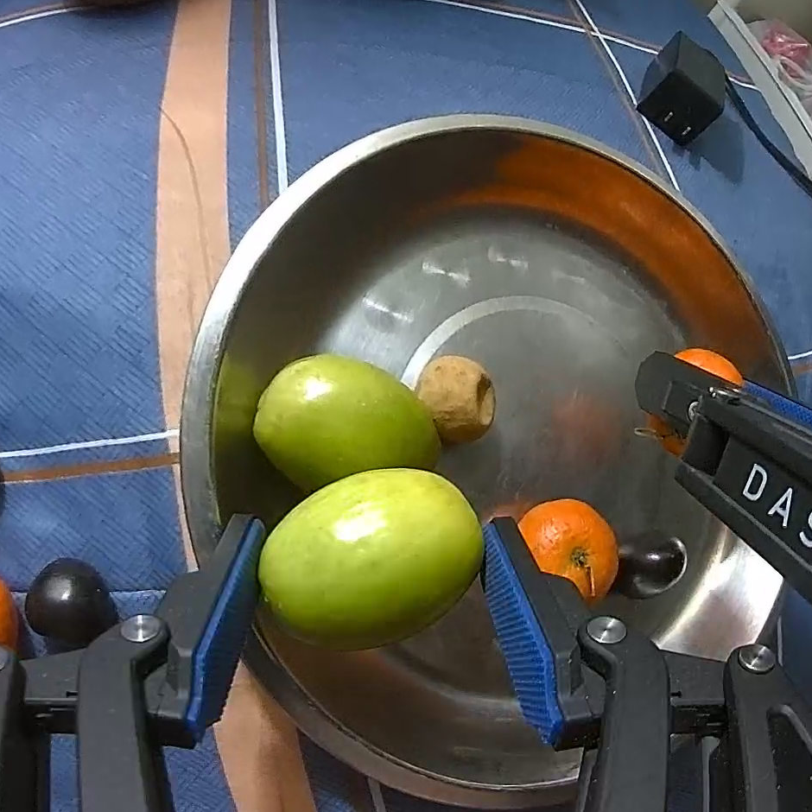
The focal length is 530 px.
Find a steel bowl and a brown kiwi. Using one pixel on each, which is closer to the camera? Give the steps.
Steel bowl: at (686, 227), depth ≈ 18.5 cm
Brown kiwi: at (457, 399), depth ≈ 15.4 cm
Comparison: 15.4 < 18.5
Closer to the camera: brown kiwi
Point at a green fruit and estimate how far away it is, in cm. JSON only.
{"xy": [371, 557], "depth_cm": 9.9}
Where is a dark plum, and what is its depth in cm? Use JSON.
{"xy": [652, 560], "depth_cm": 15.5}
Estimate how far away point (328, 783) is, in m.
0.14
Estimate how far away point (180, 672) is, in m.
0.07
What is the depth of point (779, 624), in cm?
18.1
